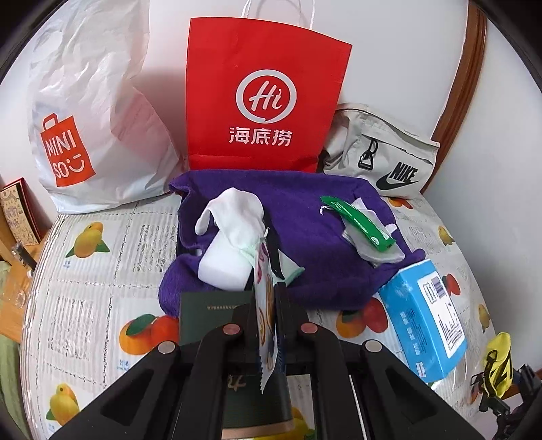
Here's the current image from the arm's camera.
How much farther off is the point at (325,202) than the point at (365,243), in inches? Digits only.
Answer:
1.8
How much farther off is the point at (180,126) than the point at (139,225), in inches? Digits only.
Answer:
2.3
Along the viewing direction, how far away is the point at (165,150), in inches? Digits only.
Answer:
10.6
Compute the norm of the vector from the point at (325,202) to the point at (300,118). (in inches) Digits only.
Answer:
5.3
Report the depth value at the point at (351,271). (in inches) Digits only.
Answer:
10.3
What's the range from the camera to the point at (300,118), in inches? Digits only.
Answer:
10.9
